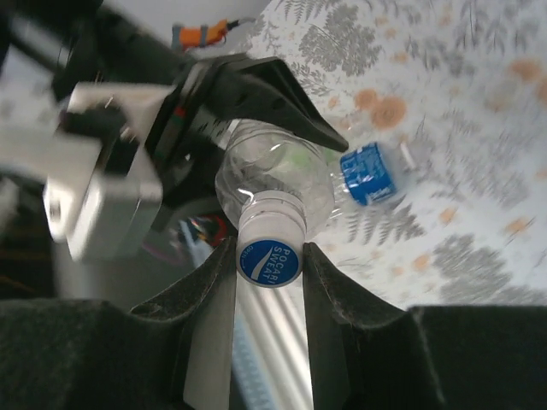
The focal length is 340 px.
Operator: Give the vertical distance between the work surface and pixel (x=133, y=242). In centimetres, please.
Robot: 31.6
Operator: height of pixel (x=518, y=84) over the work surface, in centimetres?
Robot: 0.0
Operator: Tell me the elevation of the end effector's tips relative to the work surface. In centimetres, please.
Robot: 27.3
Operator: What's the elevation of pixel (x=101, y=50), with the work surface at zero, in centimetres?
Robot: 32.8
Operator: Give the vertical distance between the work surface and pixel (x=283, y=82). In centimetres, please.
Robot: 24.1
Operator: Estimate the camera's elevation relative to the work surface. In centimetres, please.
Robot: 39.2
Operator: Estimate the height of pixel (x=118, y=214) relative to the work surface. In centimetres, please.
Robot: 33.0
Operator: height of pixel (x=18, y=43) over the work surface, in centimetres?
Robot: 35.4
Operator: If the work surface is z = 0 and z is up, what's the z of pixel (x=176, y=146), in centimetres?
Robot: 29.9
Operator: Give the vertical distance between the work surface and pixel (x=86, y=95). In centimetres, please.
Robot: 34.7
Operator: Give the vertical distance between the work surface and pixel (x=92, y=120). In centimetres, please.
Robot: 34.9
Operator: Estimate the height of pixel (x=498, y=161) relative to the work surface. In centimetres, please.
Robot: 0.0
